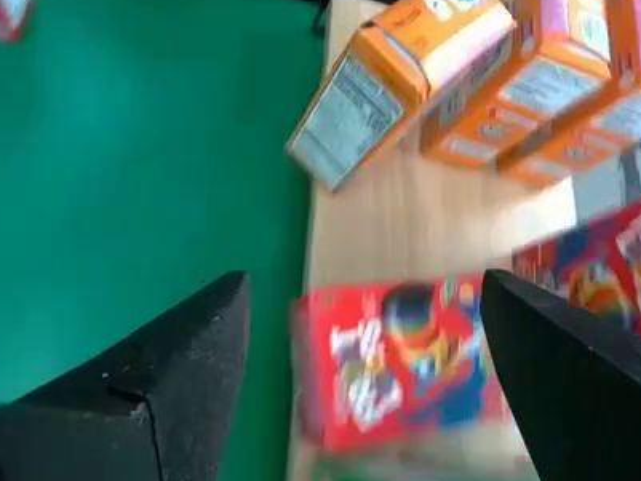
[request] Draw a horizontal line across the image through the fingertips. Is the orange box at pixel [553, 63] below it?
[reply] No.
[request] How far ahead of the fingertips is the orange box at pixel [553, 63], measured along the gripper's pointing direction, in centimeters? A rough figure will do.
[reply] Roughly 16 centimeters.
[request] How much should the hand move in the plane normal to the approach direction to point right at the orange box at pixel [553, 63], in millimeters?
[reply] Move 96 millimeters right and 34 millimeters up.
